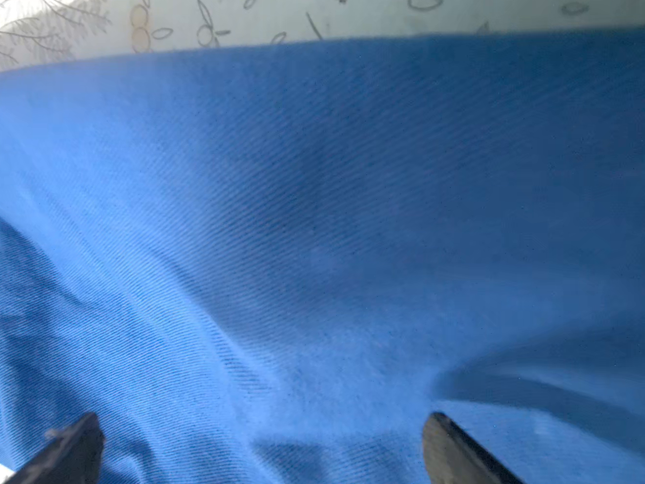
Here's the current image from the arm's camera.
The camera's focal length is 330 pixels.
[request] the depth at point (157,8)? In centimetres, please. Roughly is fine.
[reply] Roughly 12 cm.
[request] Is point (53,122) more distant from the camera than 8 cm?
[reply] Yes.
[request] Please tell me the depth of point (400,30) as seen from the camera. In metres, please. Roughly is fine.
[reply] Roughly 0.10 m.
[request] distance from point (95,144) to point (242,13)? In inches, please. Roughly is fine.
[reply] Roughly 3 in.
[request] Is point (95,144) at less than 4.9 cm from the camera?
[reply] No.
